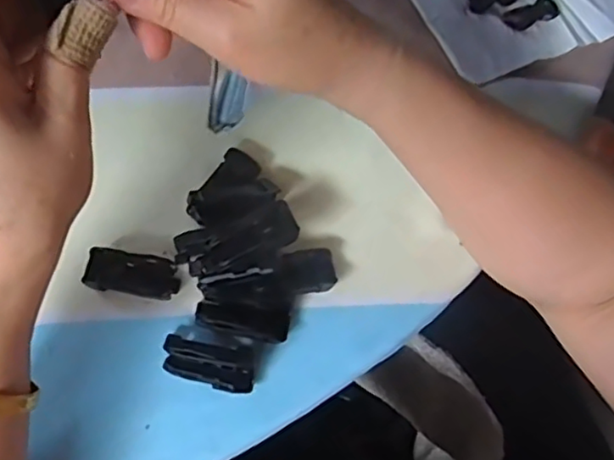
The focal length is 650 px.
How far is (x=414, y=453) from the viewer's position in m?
0.67

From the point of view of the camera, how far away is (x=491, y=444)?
1.554 ft

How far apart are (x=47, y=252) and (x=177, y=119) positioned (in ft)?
0.52

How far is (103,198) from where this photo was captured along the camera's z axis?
0.35 metres

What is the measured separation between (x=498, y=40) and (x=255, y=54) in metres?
0.23

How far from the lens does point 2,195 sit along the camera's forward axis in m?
0.21

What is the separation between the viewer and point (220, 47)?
240mm

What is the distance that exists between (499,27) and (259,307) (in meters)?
0.24

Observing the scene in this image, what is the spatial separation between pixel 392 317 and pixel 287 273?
6.2 centimetres

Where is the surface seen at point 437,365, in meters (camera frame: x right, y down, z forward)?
(0.094, 0.099, 0.495)

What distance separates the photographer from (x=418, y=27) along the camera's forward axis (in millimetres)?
415

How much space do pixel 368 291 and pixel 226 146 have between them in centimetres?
11.2

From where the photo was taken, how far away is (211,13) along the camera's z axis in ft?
0.76

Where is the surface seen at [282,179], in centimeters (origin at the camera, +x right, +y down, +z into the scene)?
(-1.5, -3.0, 36.8)

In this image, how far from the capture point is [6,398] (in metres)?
0.24

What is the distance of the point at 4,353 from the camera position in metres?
0.24

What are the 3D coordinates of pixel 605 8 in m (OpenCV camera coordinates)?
(0.191, -0.145, 0.434)

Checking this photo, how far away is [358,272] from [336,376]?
58 mm
